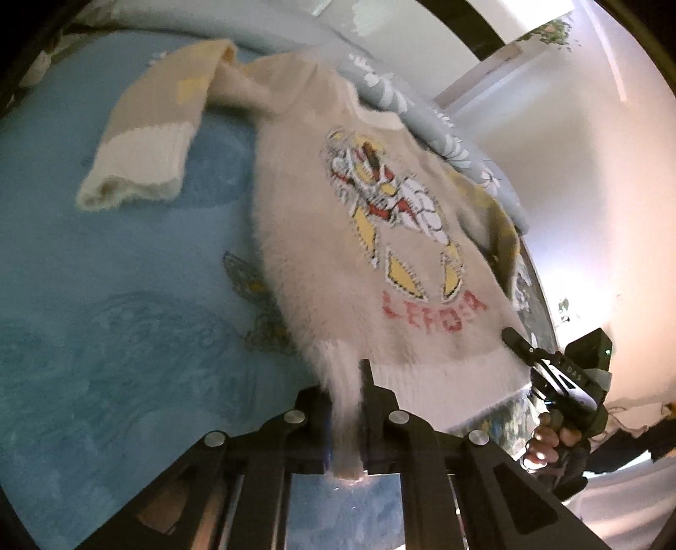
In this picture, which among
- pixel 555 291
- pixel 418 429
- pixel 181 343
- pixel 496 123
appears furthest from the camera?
pixel 496 123

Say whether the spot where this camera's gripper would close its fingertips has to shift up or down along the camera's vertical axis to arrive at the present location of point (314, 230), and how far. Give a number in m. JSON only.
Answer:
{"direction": "up", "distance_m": 0.079}

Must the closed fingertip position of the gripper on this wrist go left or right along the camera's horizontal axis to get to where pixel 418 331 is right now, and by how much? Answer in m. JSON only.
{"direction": "right", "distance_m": 0.058}

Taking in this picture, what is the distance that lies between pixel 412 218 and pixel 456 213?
151 mm

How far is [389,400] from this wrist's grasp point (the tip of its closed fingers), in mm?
45

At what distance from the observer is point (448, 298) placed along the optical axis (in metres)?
0.238

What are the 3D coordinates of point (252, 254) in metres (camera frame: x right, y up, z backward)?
(-0.058, 0.027, -0.161)

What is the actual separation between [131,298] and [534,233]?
2.429m

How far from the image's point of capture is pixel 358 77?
0.403m

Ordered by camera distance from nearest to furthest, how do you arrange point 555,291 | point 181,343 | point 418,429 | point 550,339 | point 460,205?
point 418,429 → point 181,343 → point 460,205 → point 550,339 → point 555,291

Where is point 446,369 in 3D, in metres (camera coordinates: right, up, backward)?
(0.081, -0.056, -0.185)

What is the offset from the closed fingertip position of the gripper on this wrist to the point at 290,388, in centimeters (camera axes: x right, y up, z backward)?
(-2.9, -1.7, -1.1)

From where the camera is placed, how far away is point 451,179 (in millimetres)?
387

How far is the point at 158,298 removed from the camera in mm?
115

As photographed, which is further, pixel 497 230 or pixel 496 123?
pixel 496 123

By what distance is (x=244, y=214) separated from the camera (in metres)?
0.169

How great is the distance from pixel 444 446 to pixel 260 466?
0.176ft

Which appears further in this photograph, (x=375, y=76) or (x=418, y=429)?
(x=375, y=76)

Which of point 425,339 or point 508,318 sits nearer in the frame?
point 425,339

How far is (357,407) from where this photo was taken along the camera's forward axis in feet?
0.301

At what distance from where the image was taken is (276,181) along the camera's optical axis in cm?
17.6

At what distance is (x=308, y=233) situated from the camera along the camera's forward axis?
164 millimetres

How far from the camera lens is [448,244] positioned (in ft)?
0.953

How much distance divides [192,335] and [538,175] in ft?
8.903

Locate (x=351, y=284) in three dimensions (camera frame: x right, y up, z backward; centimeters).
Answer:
(0.6, 0.8, -16.5)

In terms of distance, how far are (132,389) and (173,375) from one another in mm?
24

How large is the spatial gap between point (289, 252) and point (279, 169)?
8.2 centimetres
